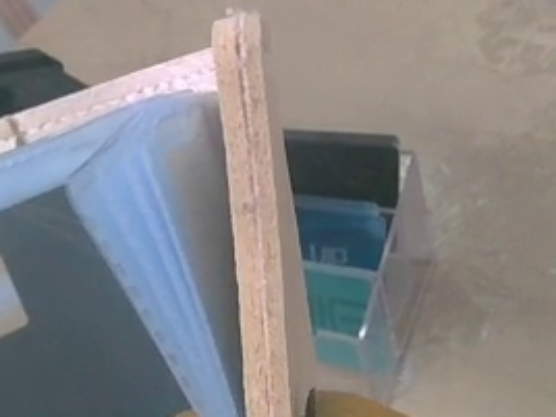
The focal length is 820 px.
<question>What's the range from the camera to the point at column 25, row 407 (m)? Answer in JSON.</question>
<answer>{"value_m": 0.111}</answer>
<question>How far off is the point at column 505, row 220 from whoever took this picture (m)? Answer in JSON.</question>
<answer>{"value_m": 0.446}</answer>
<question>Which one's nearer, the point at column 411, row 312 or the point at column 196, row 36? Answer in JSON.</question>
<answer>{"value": "point at column 411, row 312"}</answer>
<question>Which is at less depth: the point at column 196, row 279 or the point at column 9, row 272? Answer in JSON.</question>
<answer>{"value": "point at column 196, row 279"}</answer>
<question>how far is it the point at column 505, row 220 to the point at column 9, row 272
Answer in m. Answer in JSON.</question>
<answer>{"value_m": 0.373}</answer>
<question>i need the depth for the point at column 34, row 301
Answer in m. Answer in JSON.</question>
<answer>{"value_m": 0.110}</answer>
